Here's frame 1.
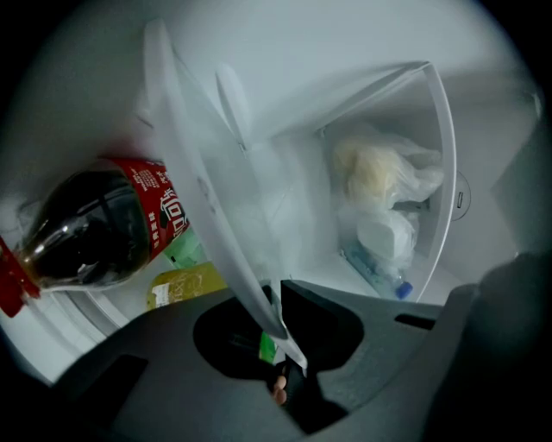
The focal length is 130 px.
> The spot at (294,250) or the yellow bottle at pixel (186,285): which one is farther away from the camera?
the spot at (294,250)
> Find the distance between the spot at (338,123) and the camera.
about 0.230 meters
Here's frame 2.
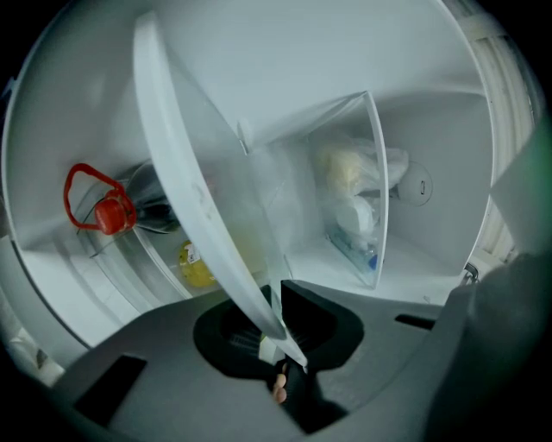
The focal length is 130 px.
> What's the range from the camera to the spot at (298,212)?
about 0.477 meters
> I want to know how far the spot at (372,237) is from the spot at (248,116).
about 0.374 meters
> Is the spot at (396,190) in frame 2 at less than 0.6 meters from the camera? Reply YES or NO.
YES
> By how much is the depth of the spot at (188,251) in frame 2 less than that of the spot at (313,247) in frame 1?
0.205 meters
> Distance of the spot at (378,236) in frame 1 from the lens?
about 0.222 meters
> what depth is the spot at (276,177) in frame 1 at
about 0.321 meters
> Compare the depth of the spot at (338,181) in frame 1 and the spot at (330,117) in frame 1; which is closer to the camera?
the spot at (330,117) in frame 1
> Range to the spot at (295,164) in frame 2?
about 0.416 meters
